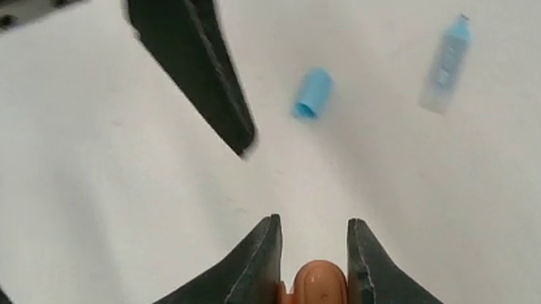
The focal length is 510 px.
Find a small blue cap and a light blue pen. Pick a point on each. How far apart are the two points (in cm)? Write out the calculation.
Small blue cap: pixel (317, 86), depth ≈ 43.7 cm
Light blue pen: pixel (456, 41), depth ≈ 45.7 cm
Difference in the image plane ≈ 13.2 cm
Depth difference = 45.7 − 43.7 = 2.0 cm
Total distance = √(difference in the image plane² + depth difference²) = √(13.2² + 2.0²) = 13.4 cm
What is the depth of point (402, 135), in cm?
43.5
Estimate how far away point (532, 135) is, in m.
0.432
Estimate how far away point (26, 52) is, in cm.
48.2
